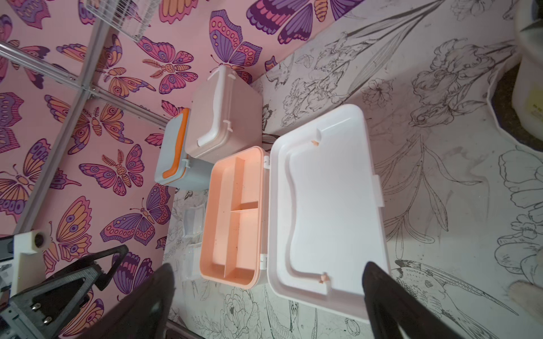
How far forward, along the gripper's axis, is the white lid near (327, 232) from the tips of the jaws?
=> Still 11.1 cm.
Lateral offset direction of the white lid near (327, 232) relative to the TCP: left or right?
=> Hmm, right.
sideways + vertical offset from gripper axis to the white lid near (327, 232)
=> Shift 7.2 cm right and 8.1 cm down.
